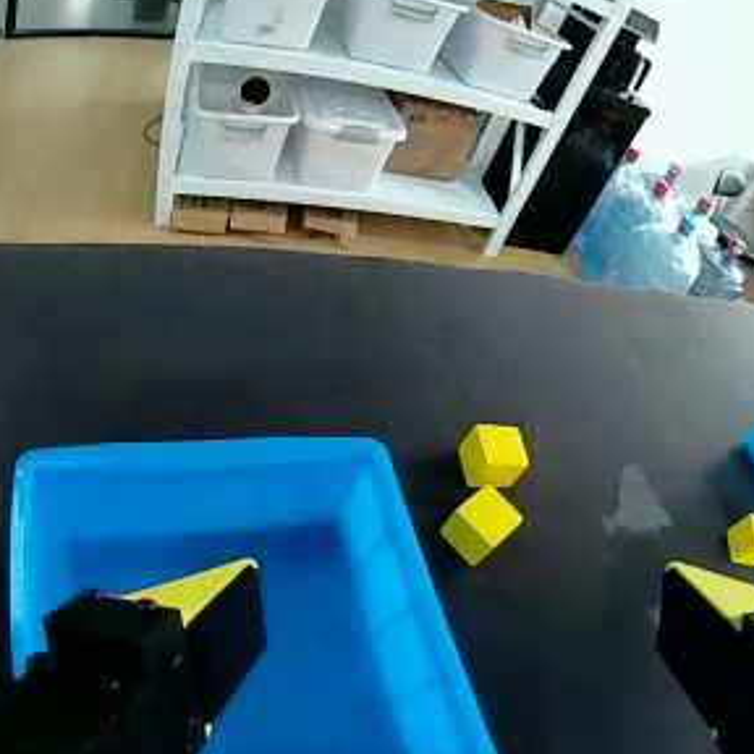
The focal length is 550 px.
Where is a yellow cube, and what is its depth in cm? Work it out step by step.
Position in the image: (483, 517)
Opposite edges: (455, 549), (507, 497)
Span in the image = √((507 − 455)² + (549 − 497)²) = 74 px
Actual span ≈ 4.2 cm
Distance from the camera = focal length × actual span / span in the image = 550 × 4.2 / 74 = 31.2 cm
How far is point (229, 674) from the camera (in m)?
0.088
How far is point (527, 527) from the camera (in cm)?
34.0
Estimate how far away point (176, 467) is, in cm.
20.8
